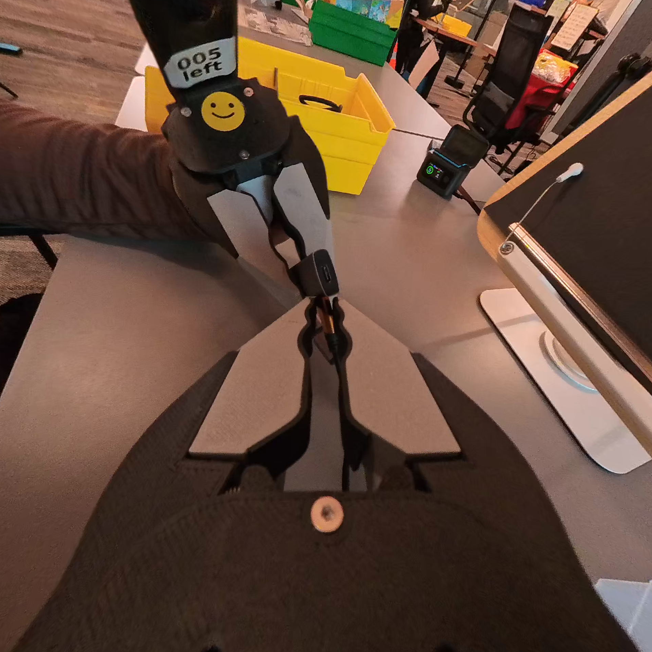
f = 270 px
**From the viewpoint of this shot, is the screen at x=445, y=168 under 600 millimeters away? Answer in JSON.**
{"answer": true}

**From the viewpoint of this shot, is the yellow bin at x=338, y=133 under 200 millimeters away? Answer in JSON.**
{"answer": false}

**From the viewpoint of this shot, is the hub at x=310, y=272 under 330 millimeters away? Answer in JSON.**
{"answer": true}

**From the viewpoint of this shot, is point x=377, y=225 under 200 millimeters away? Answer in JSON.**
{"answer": false}

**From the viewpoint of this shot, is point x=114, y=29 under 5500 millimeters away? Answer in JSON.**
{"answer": true}

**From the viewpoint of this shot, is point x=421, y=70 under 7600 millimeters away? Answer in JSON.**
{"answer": true}

